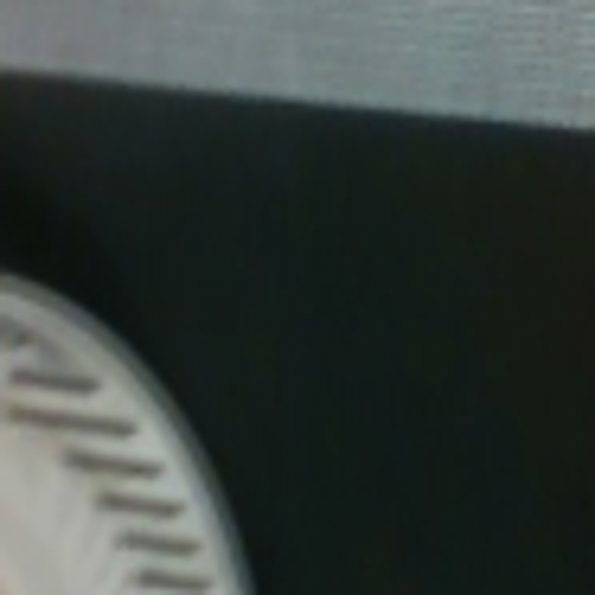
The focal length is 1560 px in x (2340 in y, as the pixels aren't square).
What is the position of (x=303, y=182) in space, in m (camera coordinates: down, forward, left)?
(-0.019, 0.398, -0.002)

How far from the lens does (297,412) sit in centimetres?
39.8

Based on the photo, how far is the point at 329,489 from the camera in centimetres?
39.8

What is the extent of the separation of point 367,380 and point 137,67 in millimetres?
77

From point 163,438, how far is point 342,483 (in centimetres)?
4.9

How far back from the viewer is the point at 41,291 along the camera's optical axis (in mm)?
380

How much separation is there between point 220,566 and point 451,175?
0.289 feet

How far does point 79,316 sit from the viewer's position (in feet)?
1.242

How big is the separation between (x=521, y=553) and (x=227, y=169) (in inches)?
3.89

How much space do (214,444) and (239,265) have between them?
0.031 meters

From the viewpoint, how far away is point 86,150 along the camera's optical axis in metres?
0.399

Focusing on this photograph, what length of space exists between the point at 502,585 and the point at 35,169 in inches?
5.34

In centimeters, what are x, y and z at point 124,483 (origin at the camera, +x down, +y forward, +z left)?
(2.9, 37.5, 4.1)

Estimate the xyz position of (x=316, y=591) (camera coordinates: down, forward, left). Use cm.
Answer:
(5.0, 39.8, -0.5)

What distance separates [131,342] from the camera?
398mm

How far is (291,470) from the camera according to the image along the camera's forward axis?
0.398m

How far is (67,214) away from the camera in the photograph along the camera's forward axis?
0.398 meters

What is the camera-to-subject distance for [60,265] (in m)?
0.398
